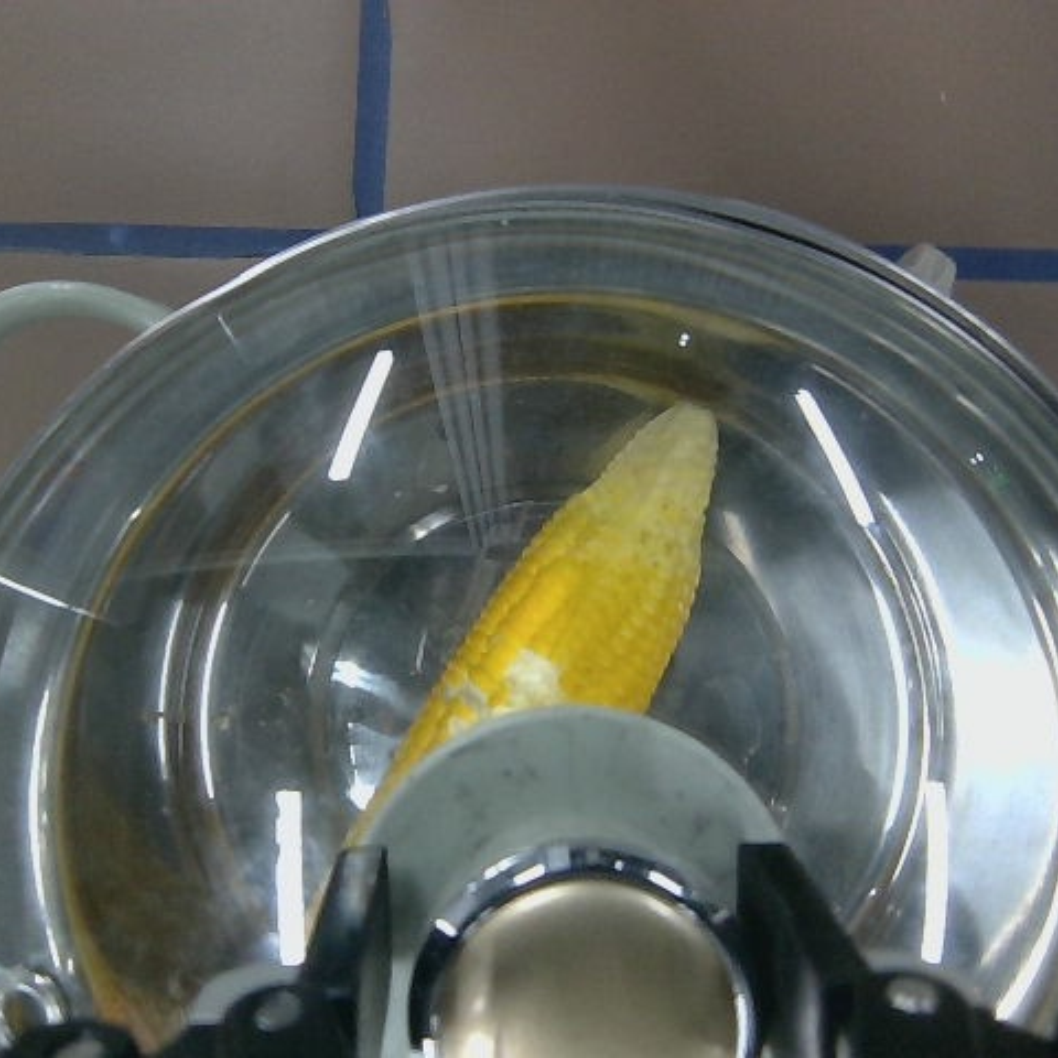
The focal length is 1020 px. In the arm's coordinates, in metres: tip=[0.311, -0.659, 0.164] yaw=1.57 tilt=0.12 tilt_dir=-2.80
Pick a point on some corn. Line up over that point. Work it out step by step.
Corn: at (580, 627)
Going straight down, the gripper lands at: (562, 905)
Error right in the picture ≈ 0.007 m
Error up in the picture ≈ 0.038 m
Picture right, in the arm's axes = (cos(yaw), sin(yaw)) = (cos(1.57), sin(1.57)) = (0.001, 1.000)
Picture up, in the arm's axes = (-sin(yaw), cos(yaw)) = (-1.000, 0.001)
Move = error right · picture right + error up · picture up = 0.007 · (0.001, 1.000) + 0.038 · (-1.000, 0.001) = (-0.038, 0.007) m
Target = tip + move = (0.311, -0.659) + (-0.038, 0.007) = (0.273, -0.652) m
Distance to move = √((-0.038)² + 0.007²) = 0.039 m
Lined up before the move (within 0.02 m)? 0.039 ≥ 0.02, so no
